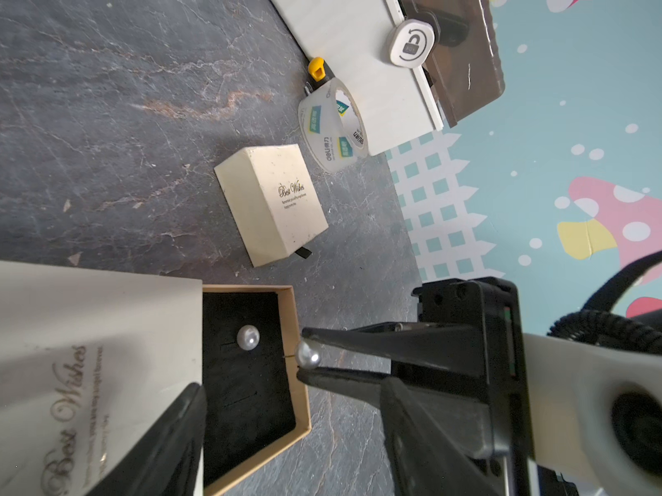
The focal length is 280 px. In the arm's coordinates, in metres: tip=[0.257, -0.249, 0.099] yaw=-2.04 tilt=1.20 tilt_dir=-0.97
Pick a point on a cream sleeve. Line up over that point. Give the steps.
Cream sleeve: pixel (20, 344)
Where the gripper would land: (160, 398)
Gap right in the image ≈ -0.067 m
Gap up in the image ≈ 0.013 m
Image right, in the arm's axes = (cos(yaw), sin(yaw)) = (cos(-2.04), sin(-2.04)) = (-0.452, -0.892)
Image up, in the arm's axes = (-sin(yaw), cos(yaw)) = (0.892, -0.452)
Move = gap right · image right + gap up · image up = -0.067 · (-0.452, -0.892) + 0.013 · (0.892, -0.452) = (0.042, 0.054) m
New position = tip + move = (0.257, -0.249) + (0.042, 0.054) = (0.299, -0.195) m
Length of the move = √(0.042² + 0.054²) = 0.068 m
Lined up before the move (within 0.02 m)? 0.068 ≥ 0.02, so no
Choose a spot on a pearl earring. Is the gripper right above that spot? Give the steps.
Pearl earring: pixel (309, 356)
Where the gripper would land: (160, 398)
Gap right in the image ≈ 0.028 m
Gap up in the image ≈ 0.015 m
Image right, in the arm's axes = (cos(yaw), sin(yaw)) = (cos(-2.04), sin(-2.04)) = (-0.452, -0.892)
Image up, in the arm's axes = (-sin(yaw), cos(yaw)) = (0.892, -0.452)
Move = gap right · image right + gap up · image up = 0.028 · (-0.452, -0.892) + 0.015 · (0.892, -0.452) = (0.001, -0.032) m
New position = tip + move = (0.257, -0.249) + (0.001, -0.032) = (0.258, -0.281) m
Length of the move = √(0.001² + (-0.032)²) = 0.032 m
Lined up (within 0.02 m)? 0.032 ≥ 0.02, so no
